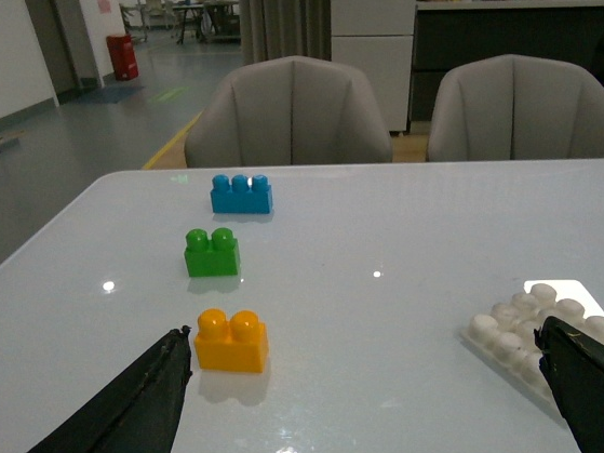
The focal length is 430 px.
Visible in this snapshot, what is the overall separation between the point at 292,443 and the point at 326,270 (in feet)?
0.813

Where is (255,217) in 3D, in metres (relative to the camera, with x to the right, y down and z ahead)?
(-0.075, -0.014, 0.702)

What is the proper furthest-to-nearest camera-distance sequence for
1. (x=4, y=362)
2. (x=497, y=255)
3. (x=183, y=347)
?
1. (x=497, y=255)
2. (x=4, y=362)
3. (x=183, y=347)

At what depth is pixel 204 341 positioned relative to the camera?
40.1 centimetres

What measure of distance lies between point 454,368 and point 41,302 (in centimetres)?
49.1

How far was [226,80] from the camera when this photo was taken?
1.050 meters

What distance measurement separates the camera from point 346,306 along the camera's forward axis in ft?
1.636

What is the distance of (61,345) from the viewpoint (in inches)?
18.55

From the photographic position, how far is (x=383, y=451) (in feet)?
1.123

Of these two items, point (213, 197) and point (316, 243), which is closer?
point (316, 243)

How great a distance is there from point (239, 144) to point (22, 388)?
0.739m

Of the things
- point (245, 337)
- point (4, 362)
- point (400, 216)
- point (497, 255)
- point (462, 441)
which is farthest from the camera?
point (400, 216)

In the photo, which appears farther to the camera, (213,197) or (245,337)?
(213,197)

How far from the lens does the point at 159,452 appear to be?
8.5cm

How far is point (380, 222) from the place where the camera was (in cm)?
67.6

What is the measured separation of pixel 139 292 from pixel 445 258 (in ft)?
1.312

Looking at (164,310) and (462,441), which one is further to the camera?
(164,310)

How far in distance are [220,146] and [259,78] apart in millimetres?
185

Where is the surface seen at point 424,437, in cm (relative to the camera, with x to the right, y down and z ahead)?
(10.1, 17.5, 35.0)

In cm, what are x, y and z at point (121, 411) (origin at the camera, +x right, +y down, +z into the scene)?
(-3.0, 3.1, 7.3)

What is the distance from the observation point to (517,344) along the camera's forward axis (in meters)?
0.397

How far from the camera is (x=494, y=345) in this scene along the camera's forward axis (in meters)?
0.412

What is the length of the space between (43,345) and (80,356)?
5.2cm
